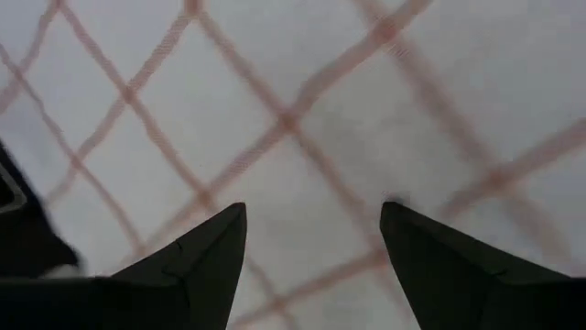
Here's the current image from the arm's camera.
Could you work out how far sideways the hand needs to shift to line up with the cloth seen at column 306, row 108? Answer in metres. 0.004 left
How much higher or lower than the tool line is the cloth seen at column 306, row 108, as seen by the wrist camera? Answer in metres. 0.035 up
